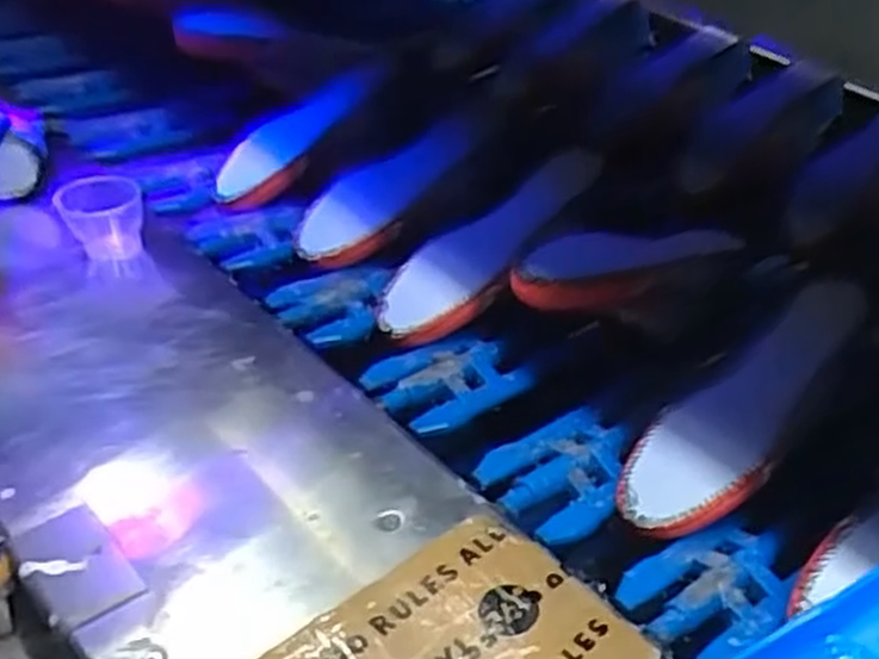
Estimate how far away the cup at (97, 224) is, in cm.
75.8
